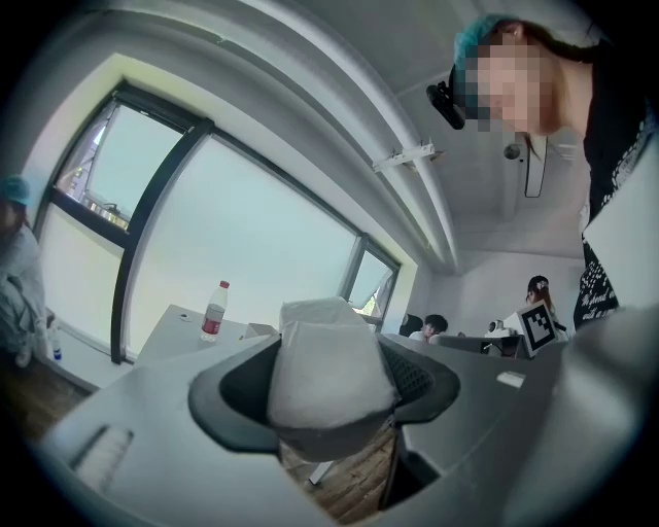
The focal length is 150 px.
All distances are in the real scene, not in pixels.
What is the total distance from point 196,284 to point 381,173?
1.520m

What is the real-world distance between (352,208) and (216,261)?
1080 millimetres

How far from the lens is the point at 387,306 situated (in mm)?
2023

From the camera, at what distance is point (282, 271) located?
118.8cm

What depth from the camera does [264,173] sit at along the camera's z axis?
102.1 cm

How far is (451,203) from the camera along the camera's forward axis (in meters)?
2.258

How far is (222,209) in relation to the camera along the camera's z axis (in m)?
0.880

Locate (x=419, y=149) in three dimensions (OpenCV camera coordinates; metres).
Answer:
(0.511, -0.625, 0.689)

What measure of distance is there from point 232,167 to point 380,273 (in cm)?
206.0

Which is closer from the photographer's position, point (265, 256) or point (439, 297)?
point (265, 256)

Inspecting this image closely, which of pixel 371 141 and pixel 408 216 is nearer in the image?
pixel 371 141

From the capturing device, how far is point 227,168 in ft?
2.804

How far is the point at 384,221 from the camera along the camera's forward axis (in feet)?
4.520

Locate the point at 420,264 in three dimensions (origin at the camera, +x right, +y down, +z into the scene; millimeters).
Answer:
(1318, 43, 2036)

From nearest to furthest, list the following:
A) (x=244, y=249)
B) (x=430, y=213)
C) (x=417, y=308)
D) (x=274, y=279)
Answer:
1. (x=244, y=249)
2. (x=274, y=279)
3. (x=430, y=213)
4. (x=417, y=308)

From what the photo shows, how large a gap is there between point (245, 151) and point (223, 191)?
0.310 m

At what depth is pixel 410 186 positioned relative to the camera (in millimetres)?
1031
